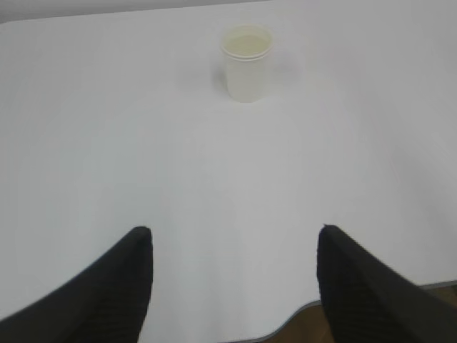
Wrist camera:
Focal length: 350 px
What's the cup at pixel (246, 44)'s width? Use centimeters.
Looks like 4.9 cm.
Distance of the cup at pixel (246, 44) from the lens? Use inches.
About 17.8 in.
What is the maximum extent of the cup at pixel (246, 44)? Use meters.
About 0.097 m, I think.
